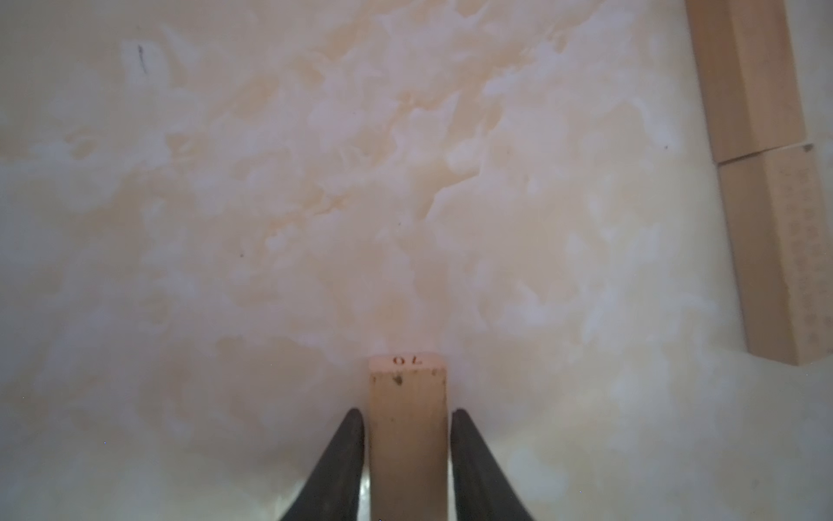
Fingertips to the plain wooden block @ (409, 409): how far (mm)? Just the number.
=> 13
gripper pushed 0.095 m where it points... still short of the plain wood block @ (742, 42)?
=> no
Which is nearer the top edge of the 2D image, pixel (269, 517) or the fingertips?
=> the fingertips
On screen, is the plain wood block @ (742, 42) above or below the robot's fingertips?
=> above
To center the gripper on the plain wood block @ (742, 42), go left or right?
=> right
